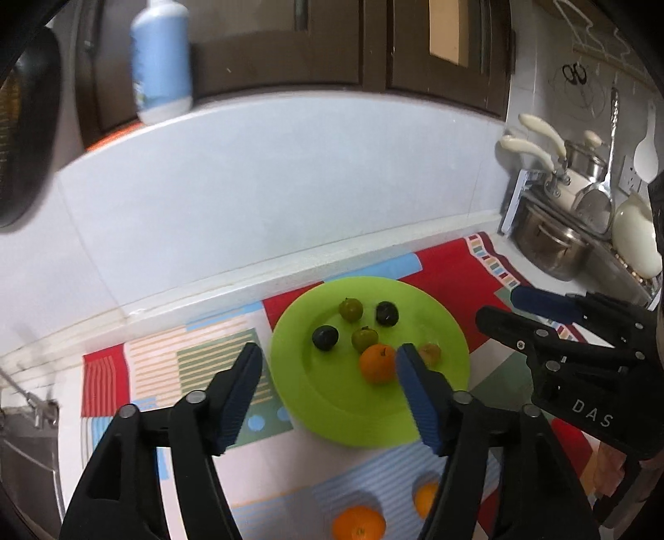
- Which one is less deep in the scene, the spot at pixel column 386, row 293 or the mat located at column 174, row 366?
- the mat located at column 174, row 366
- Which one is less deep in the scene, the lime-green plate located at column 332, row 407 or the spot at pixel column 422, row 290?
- the lime-green plate located at column 332, row 407
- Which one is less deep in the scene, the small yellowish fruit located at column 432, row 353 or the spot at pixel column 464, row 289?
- the small yellowish fruit located at column 432, row 353
